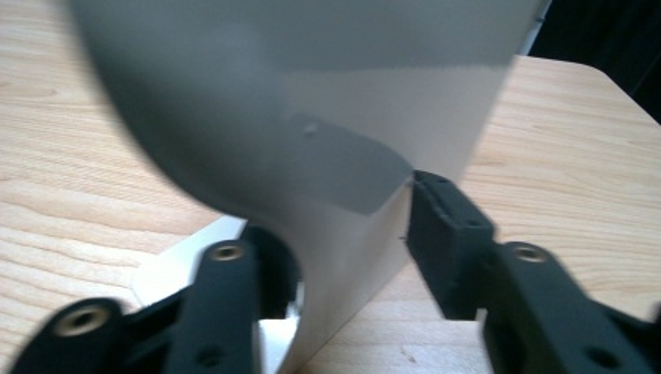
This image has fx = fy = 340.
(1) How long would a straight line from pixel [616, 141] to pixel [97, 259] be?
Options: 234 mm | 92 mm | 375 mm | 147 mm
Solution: 375 mm
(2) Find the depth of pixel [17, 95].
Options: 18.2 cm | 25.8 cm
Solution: 25.8 cm
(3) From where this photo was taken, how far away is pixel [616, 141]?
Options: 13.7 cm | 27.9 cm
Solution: 27.9 cm
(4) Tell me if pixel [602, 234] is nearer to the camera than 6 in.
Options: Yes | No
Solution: No
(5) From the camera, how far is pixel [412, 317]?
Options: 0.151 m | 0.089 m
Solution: 0.151 m
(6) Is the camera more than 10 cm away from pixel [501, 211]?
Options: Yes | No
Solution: Yes
